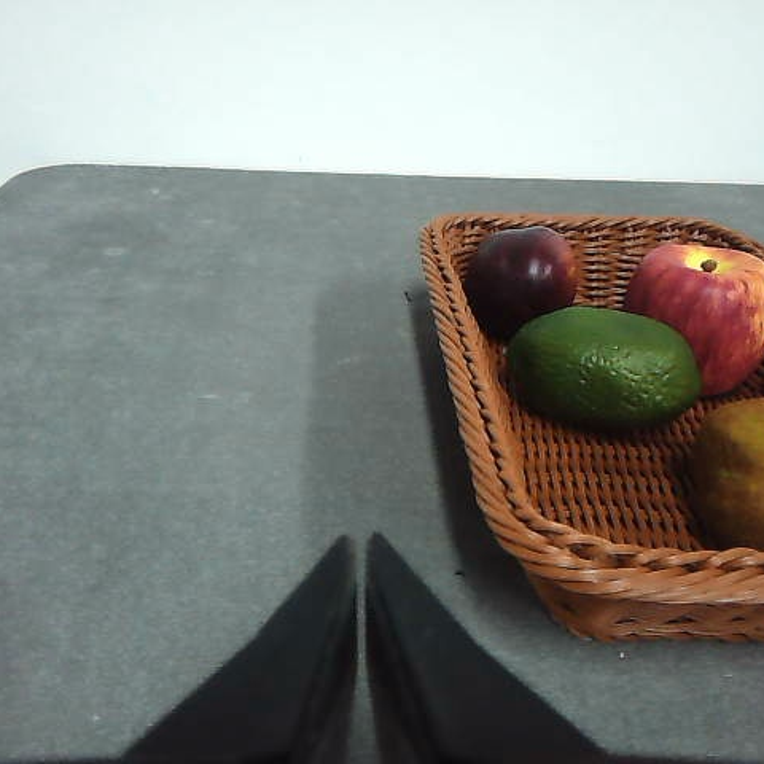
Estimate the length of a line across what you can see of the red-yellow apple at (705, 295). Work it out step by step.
True size ≈ 7.2 cm
Edge pixels: (661, 245), (761, 358)
Size in the image = √((761 − 661)² + (358 − 245)²) = 151 px
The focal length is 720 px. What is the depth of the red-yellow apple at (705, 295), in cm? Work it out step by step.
Distance from the camera = focal length × true size ÷ size in the image = 720 × 7.2 ÷ 151 = 34.3 cm
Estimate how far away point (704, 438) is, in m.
0.28
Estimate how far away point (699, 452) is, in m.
0.29
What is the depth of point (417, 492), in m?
0.31
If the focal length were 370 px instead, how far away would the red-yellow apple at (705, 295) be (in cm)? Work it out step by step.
Distance from the camera = focal length × true size ÷ size in the image = 370 × 7.2 ÷ 151 = 17.6 cm
